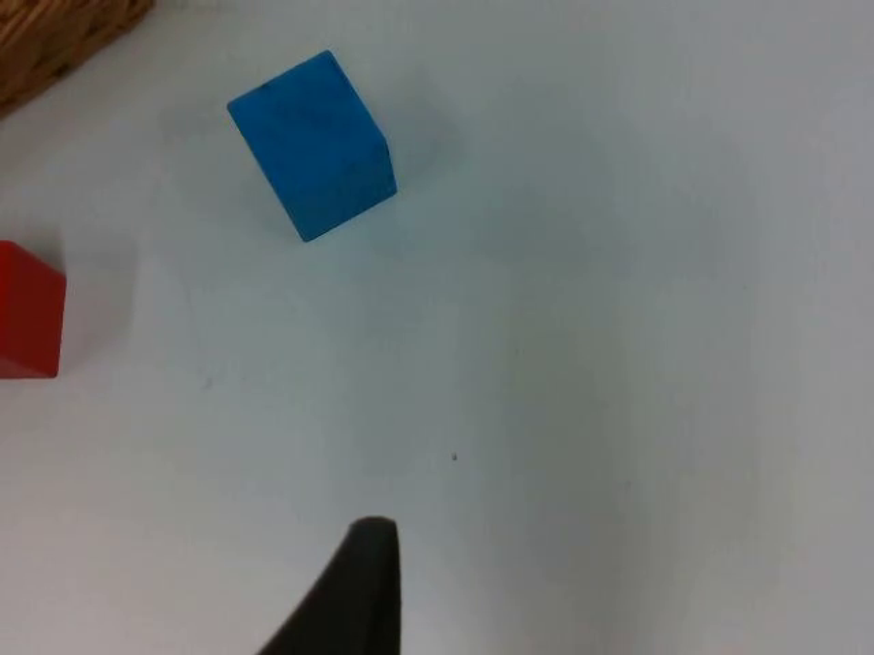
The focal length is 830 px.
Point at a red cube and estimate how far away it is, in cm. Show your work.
Position in the image: (26, 329)
Endpoints: (33, 251), (33, 378)
Span in the image = 378 - 251 = 127 px
Actual span: about 5.4 cm
Distance = focal length * actual span / span in the image = 830 * 5.4 / 127 = 35.3 cm
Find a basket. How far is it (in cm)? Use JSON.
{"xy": [56, 42], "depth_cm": 37.6}
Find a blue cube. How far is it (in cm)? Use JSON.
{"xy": [316, 143], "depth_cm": 34.2}
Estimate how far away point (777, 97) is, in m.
0.393
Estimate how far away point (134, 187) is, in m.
0.393
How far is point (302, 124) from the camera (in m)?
0.344
